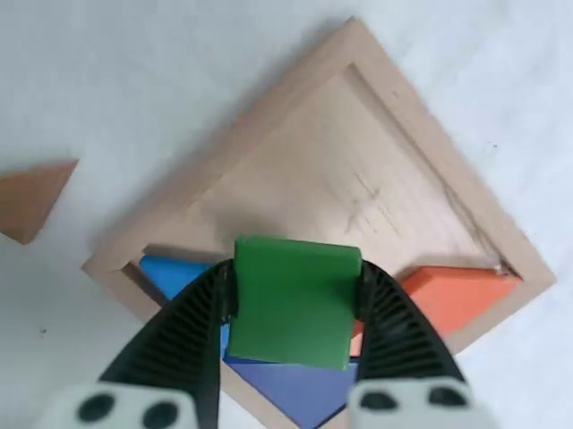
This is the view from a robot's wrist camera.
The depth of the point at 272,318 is 12.3 cm.
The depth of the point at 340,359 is 12.4 cm.
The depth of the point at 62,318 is 14.6 cm.
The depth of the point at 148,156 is 13.0 cm.
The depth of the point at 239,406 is 16.4 cm.
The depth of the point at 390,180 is 13.5 cm.
